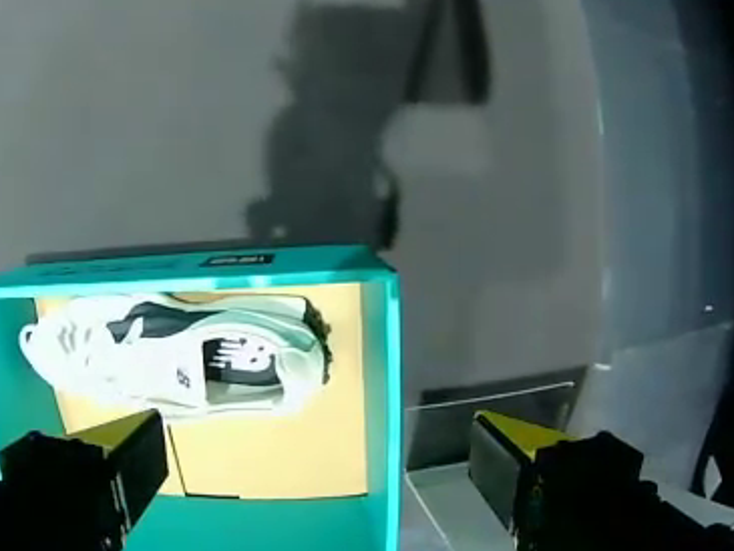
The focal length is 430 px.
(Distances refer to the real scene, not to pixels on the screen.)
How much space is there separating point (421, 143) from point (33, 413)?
49.2 cm

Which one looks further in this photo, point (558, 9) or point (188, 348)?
point (558, 9)

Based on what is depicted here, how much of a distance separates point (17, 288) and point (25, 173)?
7.77 inches

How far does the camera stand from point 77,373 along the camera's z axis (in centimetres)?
30.6

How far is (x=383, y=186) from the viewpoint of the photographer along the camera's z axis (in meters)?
0.396

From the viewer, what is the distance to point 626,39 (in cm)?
40.2

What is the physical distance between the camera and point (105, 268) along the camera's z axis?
31.4 centimetres

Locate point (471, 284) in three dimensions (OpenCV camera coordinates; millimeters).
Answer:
(106, 9, 425)

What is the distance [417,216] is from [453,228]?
0.127 feet

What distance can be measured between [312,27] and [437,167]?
0.604 ft

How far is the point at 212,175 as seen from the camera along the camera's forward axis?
1.223ft

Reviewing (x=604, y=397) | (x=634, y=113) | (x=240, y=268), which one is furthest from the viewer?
(x=604, y=397)

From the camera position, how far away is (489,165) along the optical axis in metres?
0.406

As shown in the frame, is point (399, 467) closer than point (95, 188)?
Yes

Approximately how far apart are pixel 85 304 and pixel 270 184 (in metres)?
0.205

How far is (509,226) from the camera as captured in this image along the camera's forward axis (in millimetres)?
420

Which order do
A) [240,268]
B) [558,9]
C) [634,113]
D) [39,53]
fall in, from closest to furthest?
[240,268]
[39,53]
[558,9]
[634,113]

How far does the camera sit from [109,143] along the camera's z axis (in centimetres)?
35.2

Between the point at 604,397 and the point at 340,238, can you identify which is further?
the point at 604,397

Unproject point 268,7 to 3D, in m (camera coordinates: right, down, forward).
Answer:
(-0.092, -0.262, 0.349)

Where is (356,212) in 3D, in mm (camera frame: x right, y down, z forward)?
(-9, -59, 397)

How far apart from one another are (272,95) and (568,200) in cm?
32.5

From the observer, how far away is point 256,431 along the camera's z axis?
0.416 meters
